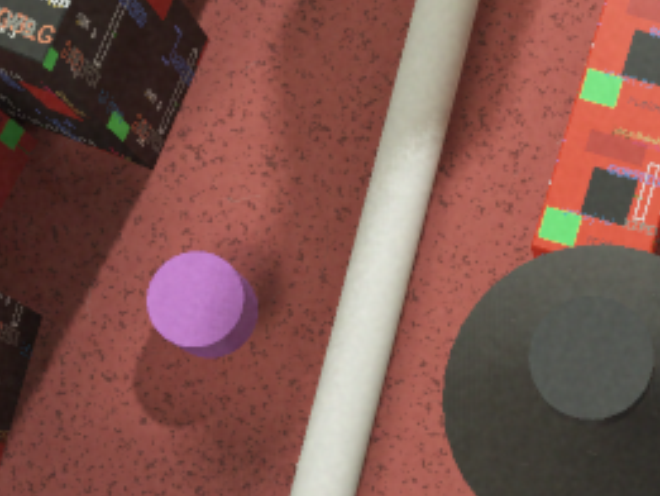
From the camera, how far is pixel [11, 39]? Reply in plain English. The depth is 67.8 centimetres.
Pixel [413, 135] to pixel [92, 51], how far? Reply in plain English. roughly 13.5 centimetres
depth from camera for pixel [180, 99]
Reply in plain English. Its depth is about 81.8 centimetres.
Which of pixel [610, 302] or pixel [92, 51] is the shorter distance from the camera? Reply in plain English. Pixel [610, 302] is nearer the lens.
the camera and pixel [6, 350] less than 100 centimetres apart? Yes
